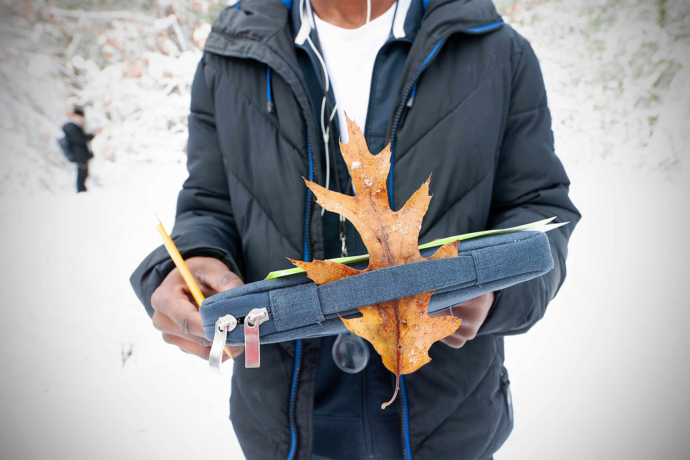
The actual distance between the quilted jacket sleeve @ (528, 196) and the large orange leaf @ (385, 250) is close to 27 cm.
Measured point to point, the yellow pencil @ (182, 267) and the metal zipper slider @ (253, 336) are 12 cm apart.
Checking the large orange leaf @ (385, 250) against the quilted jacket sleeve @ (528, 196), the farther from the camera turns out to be the quilted jacket sleeve.
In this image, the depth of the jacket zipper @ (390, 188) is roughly 48 cm.
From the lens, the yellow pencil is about 37 cm away.
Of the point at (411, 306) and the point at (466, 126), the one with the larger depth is the point at (466, 126).
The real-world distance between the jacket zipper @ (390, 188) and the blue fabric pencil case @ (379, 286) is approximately 23 cm.
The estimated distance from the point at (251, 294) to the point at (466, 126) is 31 cm.
